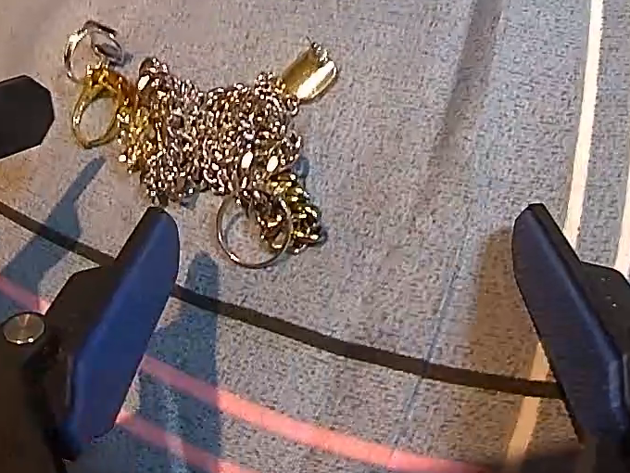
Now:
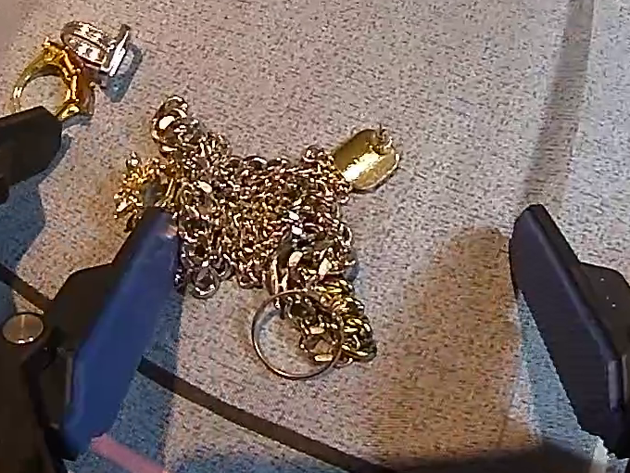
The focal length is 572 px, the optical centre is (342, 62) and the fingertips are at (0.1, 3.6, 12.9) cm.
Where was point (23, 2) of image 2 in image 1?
[37, 19]
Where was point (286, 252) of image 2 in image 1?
[243, 158]
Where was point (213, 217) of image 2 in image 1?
[186, 140]
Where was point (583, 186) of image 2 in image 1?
[510, 66]
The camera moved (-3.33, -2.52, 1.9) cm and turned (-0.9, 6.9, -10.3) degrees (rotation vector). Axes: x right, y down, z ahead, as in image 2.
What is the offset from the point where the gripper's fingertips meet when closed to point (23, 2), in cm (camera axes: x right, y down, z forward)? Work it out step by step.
Match in image 1: (37, 19)
Lens distortion: large, but it mostly cancels out here
Without the rotation = (37, 19) rotated by (0.9, -6.9, 10.3) degrees = (-44, -58)
Disparity in x = -44 - 23 = -67 px
Pixels from centre = -44 - 342 = -386 px
Depth = (focal length · move right - pixels from centre · move ahead) / disparity = (572 · (-3.33) - (-386) · 1.9) / (-67) = (-1904.76 - (-733.4)) / (-67) = -1171.36 / (-67) = 17.5 cm
Right of the camera ≈ -11.0 cm
Down from the camera ≈ -2.1 cm
Offset = (right, down, depth) - fingertips = (-11.0, -2.1, 17.5) - (0.1, 3.6, 12.9) = (-11.1, -5.7, 4.6) cm
If I closed now, would that point be between the fingertips? no
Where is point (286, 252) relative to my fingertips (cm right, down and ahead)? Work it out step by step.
Match in image 1: (243, 158)
Lens distortion: small
Without the rotation = (243, 158) rotated by (0.9, -6.9, 10.3) degrees = (155, 126)
Disparity in x = 155 - 286 = -131 px
Pixels from centre = 155 - 342 = -187 px
Depth = (focal length · move right - pixels from centre · move ahead) / disparity = (572 · (-3.33) - (-187) · 1.9) / (-131) = (-1904.76 - (-355.3)) / (-131) = -1549.46 / (-131) = 11.8 cm
Right of the camera ≈ -1.2 cm
Down from the camera ≈ 4.1 cm
Offset = (right, down, depth) - fingertips = (-1.2, 4.1, 11.8) - (0.1, 3.6, 12.9) = (-1.3, 0.5, -1.1) cm
If I closed now, would that point be between the fingertips? yes
